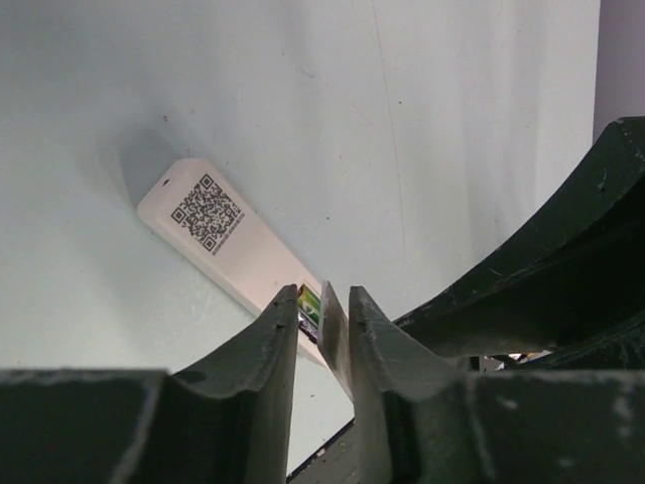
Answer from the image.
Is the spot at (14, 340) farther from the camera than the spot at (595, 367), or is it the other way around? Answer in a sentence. In terms of distance to the camera, between the spot at (14, 340) and the spot at (595, 367) the larger belongs to the spot at (14, 340).
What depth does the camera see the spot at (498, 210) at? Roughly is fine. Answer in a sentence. The depth of the spot at (498, 210) is 43 cm.
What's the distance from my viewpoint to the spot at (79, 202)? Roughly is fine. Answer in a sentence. Looking through the camera, the spot at (79, 202) is about 18 cm away.
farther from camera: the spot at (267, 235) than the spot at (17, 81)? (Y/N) Y
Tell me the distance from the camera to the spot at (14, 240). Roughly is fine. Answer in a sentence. Measured from the camera, the spot at (14, 240) is 17 cm away.
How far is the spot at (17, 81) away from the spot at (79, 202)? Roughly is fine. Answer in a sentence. The spot at (17, 81) and the spot at (79, 202) are 5 cm apart.
